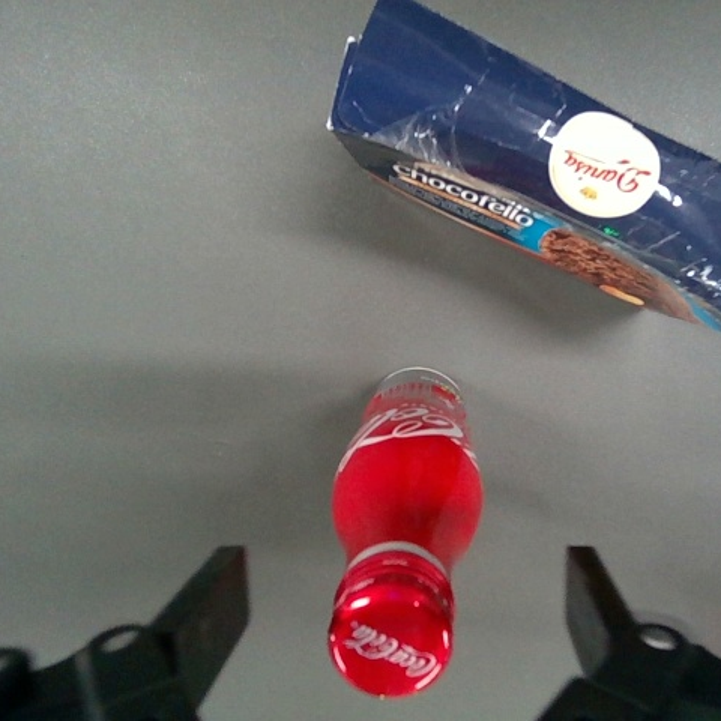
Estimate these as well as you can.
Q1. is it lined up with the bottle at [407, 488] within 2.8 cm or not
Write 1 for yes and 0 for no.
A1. 1

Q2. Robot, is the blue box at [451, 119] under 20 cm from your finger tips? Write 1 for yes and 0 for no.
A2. 1

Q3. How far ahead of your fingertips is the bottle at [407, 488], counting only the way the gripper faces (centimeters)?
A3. 2.0 cm

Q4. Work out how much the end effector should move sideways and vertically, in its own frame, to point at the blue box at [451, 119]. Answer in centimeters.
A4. 1.4 cm to the right / 12.0 cm up

